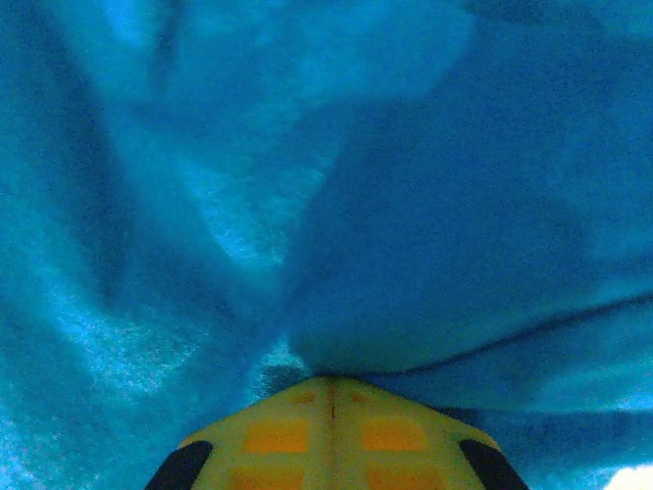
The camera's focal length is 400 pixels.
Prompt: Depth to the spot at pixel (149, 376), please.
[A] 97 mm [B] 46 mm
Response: A

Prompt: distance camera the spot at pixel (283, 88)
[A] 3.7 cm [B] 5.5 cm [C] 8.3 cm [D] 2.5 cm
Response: C

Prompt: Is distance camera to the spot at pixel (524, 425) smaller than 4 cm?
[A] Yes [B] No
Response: B

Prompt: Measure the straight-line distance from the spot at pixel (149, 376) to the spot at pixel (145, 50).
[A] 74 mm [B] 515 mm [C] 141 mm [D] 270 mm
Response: A

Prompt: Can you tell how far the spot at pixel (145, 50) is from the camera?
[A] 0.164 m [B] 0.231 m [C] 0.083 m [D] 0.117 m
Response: C

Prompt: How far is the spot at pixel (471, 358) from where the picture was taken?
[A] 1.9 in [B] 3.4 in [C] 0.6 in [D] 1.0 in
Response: B

